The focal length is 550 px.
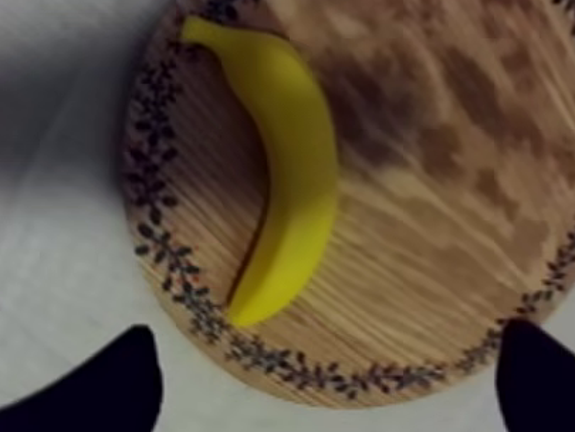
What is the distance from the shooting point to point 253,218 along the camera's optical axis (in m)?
0.271

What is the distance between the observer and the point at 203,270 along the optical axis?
27.1 cm

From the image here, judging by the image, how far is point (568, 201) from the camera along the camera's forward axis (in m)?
0.316

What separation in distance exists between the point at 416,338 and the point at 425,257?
5.3 cm

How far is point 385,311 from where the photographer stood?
31.5 centimetres

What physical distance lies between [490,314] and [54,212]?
26.2cm

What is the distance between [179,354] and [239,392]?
0.153 feet

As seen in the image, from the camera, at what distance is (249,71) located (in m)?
0.223

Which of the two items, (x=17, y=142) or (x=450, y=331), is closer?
(x=17, y=142)

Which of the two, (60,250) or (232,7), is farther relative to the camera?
(60,250)

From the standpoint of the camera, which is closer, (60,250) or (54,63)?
(54,63)

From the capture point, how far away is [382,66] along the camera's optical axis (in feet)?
0.861

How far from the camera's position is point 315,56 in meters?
0.252

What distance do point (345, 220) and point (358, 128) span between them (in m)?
0.049

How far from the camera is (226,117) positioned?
0.813 feet

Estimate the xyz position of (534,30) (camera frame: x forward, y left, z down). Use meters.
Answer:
(0.269, -0.134, -0.103)

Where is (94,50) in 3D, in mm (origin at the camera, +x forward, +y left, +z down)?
(227, 87, -73)

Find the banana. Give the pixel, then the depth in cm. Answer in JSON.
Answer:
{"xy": [291, 161], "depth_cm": 23.7}
